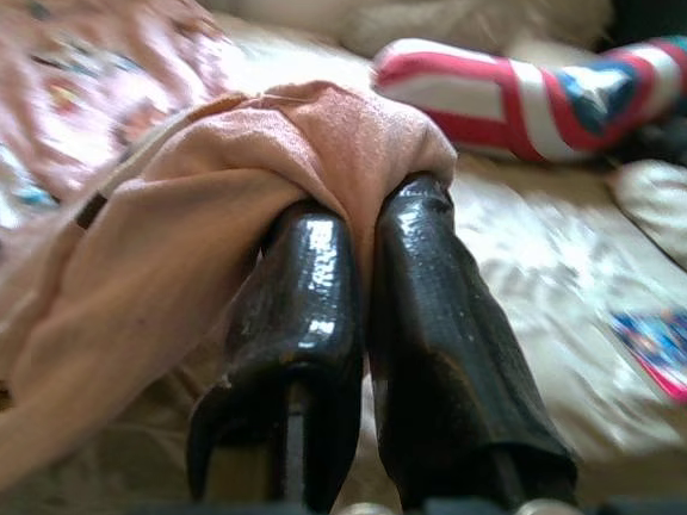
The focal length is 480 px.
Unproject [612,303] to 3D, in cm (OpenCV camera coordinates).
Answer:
(44.2, 7.5, 79.3)

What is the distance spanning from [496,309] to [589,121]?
3.401 feet

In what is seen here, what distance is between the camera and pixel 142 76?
92.0cm

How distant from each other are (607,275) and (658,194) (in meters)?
0.212

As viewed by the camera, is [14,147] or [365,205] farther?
[14,147]

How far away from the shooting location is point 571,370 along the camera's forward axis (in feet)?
2.222

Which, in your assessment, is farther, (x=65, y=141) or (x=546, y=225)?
(x=546, y=225)

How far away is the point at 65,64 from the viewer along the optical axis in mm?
859

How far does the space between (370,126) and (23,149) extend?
2.167 ft

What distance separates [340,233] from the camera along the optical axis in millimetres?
68

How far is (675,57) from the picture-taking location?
0.976 metres

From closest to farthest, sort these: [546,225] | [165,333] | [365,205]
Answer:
[365,205] → [165,333] → [546,225]

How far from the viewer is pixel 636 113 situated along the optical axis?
0.967m

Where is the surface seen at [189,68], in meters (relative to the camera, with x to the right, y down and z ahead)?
(-0.328, -0.400, 0.989)

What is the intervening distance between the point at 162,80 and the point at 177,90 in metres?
0.052

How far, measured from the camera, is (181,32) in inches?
43.34

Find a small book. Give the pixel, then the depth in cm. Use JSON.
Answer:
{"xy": [669, 348], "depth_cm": 74.4}

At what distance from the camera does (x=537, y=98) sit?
92.9cm
